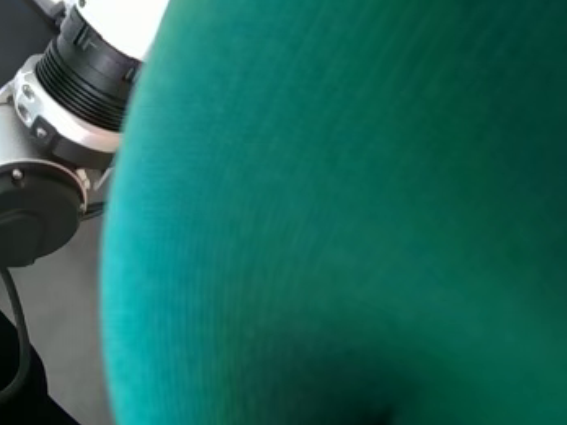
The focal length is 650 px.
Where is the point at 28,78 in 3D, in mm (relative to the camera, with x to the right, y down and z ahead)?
(-121, -63, 294)

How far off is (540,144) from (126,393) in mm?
45

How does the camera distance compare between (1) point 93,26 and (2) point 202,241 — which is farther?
(1) point 93,26

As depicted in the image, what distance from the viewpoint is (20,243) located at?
1.063 feet

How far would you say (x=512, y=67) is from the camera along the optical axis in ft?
0.173

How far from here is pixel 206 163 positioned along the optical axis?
57mm

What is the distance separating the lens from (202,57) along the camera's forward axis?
0.054 metres

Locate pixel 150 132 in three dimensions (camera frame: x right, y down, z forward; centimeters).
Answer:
(-1.2, -0.7, 5.7)

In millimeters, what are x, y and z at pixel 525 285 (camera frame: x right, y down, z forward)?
(21, 6, 59)

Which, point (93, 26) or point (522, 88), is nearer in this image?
point (522, 88)

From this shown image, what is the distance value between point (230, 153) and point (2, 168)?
277 millimetres

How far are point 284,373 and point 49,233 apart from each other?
0.951 feet

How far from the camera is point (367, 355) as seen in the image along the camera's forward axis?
63 mm

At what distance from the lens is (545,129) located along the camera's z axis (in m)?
0.054

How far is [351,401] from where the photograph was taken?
0.065 m

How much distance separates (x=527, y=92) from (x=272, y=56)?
2.1cm

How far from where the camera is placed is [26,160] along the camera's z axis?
0.990 ft

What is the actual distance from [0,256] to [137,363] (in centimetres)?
29.5

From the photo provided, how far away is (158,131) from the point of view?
57mm

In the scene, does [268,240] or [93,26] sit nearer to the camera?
[268,240]
